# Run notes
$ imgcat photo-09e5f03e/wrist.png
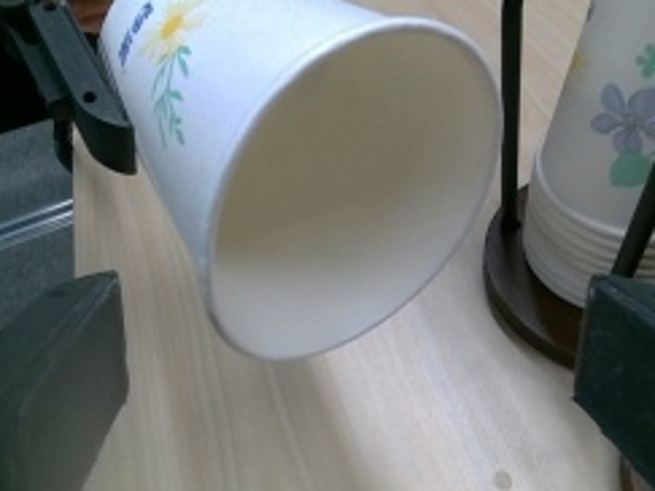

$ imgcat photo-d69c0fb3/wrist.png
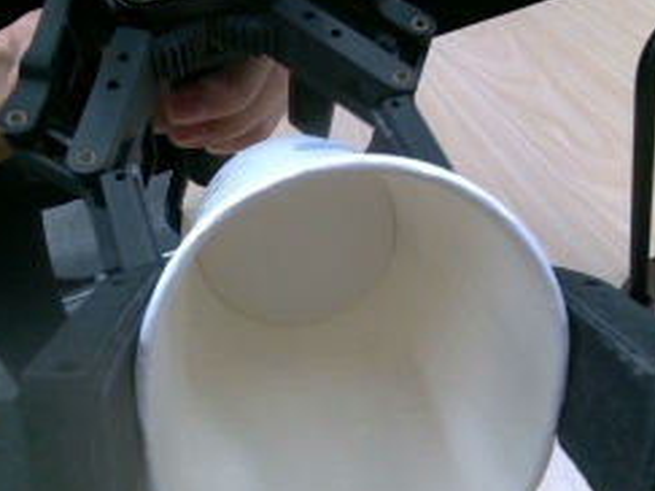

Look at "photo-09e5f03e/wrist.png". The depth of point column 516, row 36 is 7.6 inches.
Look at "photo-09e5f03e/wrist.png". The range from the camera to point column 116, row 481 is 8.6 inches.
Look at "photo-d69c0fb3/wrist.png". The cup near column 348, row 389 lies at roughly 5.1 inches from the camera.
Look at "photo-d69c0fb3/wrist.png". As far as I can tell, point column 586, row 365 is 3.1 inches from the camera.
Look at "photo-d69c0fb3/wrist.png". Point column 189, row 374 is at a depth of 4.1 inches.
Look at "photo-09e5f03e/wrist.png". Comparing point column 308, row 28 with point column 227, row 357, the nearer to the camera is point column 308, row 28.
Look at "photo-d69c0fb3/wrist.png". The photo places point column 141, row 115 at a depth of 6.3 inches.
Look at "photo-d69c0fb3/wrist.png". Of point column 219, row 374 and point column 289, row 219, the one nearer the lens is point column 219, row 374.
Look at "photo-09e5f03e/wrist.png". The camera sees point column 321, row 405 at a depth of 9.0 inches.
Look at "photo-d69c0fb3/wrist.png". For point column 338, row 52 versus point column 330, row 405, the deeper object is point column 338, row 52.
